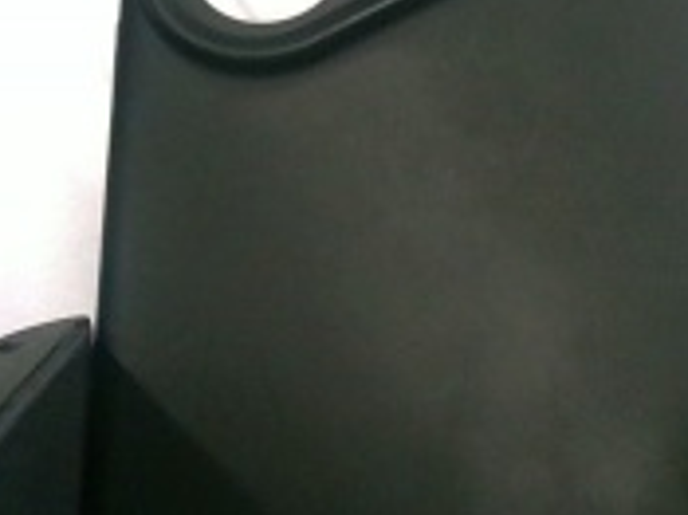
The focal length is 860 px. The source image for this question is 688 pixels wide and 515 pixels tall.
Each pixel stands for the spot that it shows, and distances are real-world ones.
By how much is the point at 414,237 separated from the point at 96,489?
0.040 meters

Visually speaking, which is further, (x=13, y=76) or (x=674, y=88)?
(x=13, y=76)

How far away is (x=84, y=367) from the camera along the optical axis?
83 mm

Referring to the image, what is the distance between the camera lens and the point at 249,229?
0.086 meters

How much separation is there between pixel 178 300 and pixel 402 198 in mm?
25

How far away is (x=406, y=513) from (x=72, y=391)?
3.4 centimetres

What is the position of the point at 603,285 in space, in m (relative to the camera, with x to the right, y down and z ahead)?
(0.026, 0.003, 0.086)

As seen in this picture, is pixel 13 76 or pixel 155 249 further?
pixel 13 76

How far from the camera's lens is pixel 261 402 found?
8.2 cm

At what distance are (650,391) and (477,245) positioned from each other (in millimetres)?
22

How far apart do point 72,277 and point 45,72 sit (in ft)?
0.175

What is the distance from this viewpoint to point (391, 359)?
8.3 cm

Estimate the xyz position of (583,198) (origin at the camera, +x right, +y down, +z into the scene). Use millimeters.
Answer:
(25, -6, 89)

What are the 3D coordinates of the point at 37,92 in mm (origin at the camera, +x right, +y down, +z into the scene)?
(-70, -37, 199)

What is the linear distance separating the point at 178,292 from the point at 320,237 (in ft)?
0.049

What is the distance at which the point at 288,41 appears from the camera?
0.093m

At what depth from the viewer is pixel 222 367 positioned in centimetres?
8.3

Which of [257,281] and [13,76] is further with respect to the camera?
[13,76]

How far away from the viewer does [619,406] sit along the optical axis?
0.082 metres

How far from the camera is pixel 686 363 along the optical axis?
0.275 ft

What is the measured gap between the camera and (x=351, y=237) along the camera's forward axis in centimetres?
8.6
